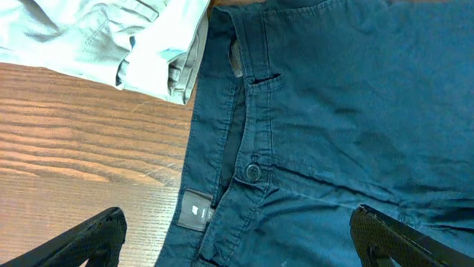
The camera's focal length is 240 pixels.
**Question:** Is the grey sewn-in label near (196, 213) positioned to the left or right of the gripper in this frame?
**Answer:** left

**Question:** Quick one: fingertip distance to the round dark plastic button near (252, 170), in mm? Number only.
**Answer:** 167

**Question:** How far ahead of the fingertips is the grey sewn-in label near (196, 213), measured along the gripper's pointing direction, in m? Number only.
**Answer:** 0.126

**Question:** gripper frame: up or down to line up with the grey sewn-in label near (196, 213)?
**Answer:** down

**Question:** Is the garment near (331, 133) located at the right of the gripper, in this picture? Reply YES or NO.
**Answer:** YES

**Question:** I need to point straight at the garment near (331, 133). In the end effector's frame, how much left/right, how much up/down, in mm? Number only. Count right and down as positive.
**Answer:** 102, 42

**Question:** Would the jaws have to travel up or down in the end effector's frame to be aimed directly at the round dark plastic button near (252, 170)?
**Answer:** down

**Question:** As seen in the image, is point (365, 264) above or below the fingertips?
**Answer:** below

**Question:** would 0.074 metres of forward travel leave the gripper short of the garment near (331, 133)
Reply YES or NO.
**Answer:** YES

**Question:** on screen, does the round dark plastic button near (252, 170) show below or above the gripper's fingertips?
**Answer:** above

